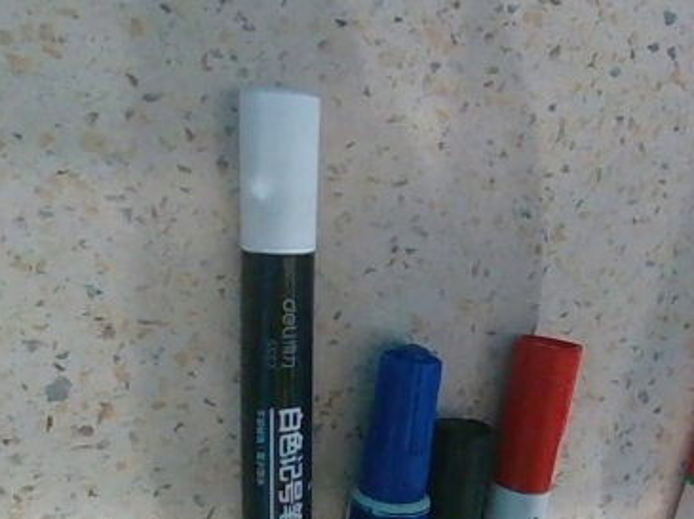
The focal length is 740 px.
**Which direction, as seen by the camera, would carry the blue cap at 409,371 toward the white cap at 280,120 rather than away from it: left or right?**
left

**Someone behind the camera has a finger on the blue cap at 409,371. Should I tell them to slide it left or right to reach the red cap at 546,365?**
right

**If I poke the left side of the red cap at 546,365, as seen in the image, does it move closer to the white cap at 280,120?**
no

